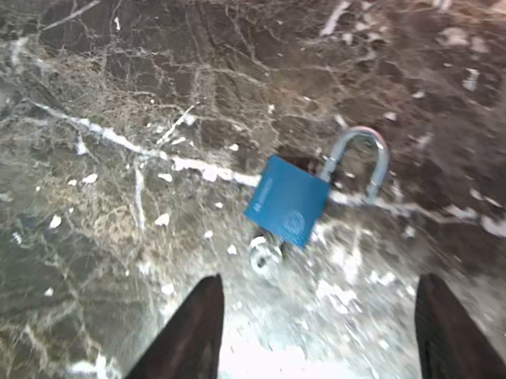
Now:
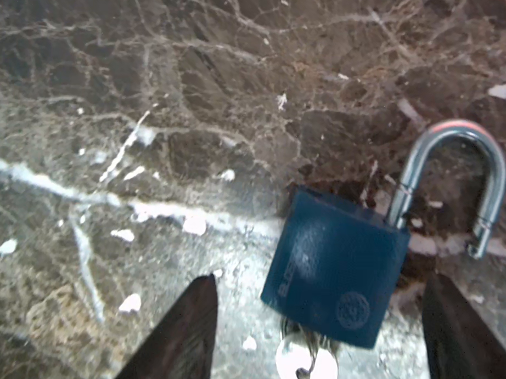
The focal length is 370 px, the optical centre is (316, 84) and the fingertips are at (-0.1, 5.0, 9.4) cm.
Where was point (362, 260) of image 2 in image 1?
[302, 194]
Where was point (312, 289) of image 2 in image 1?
[273, 208]
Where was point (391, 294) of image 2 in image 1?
[317, 219]
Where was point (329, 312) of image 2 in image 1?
[281, 222]
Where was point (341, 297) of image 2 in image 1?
[288, 213]
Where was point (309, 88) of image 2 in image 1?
[287, 102]
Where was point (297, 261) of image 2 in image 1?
[267, 192]
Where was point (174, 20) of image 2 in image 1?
[216, 56]
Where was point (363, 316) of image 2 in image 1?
[300, 226]
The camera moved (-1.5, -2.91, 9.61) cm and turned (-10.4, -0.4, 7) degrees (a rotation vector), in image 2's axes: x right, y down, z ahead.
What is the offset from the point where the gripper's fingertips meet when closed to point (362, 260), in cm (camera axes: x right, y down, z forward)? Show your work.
Same point in image 1: (302, 194)
Lens distortion: small
Without the rotation = (302, 194) rotated by (10.4, 0.4, -7) degrees = (314, 125)
Parallax in y = 125 - 260 = -135 px
Pixels from centre = 125 - 84 = 41 px
Depth = (focal length * move down - pixels from centre * move ahead) / parallax = (370 * (-2.91) - 41 * 9.61) / (-135) = (-1076.7 - 394.01) / (-135) = -1470.71 / (-135) = 10.9 cm
Right of the camera: about 1.3 cm
Down from the camera: about 4.9 cm
From the fingertips = (right, down, depth) - fingertips = (1.3, 4.9, 10.9) - (-0.1, 5.0, 9.4) = (1.4, -0.1, 1.5) cm
Would the fingertips close on that exact spot? maybe
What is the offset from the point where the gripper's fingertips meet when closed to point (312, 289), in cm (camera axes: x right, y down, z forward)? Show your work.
Same point in image 1: (273, 208)
Lens distortion: small
Without the rotation = (273, 208) rotated by (10.4, 0.4, -7) degrees = (288, 141)
Parallax in y = 141 - 289 = -148 px
Pixels from centre = 141 - 84 = 57 px
Depth = (focal length * move down - pixels from centre * move ahead) / parallax = (370 * (-2.91) - 57 * 9.61) / (-148) = (-1076.7 - 547.77) / (-148) = -1624.47 / (-148) = 11.0 cm
Right of the camera: about -0.1 cm
Down from the camera: about 5.7 cm
From the fingertips = (right, down, depth) - fingertips = (-0.1, 5.7, 11.0) - (-0.1, 5.0, 9.4) = (0.0, 0.7, 1.6) cm
Would the fingertips close on that exact spot? maybe
